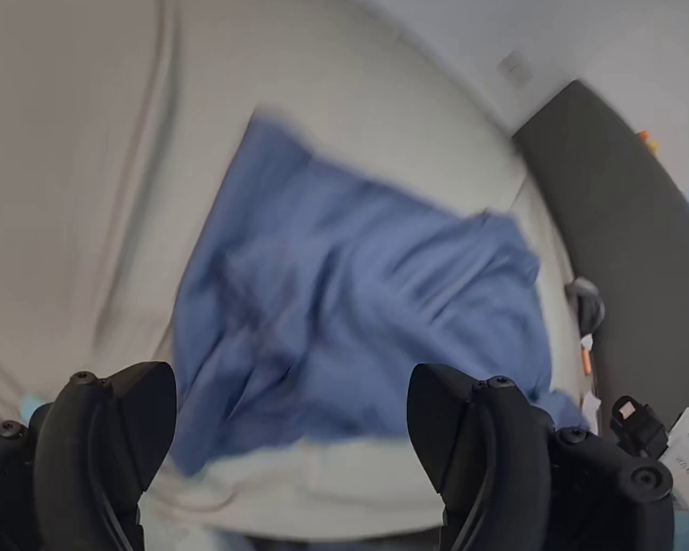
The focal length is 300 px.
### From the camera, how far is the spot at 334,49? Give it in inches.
About 20.2 in.

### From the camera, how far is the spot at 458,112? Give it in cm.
About 84.7 cm.

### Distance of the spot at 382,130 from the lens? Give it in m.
About 0.463 m.

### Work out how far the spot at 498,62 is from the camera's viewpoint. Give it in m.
About 1.066 m.

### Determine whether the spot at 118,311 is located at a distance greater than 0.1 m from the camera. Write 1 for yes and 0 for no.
1

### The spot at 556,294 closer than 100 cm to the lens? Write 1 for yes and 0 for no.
1

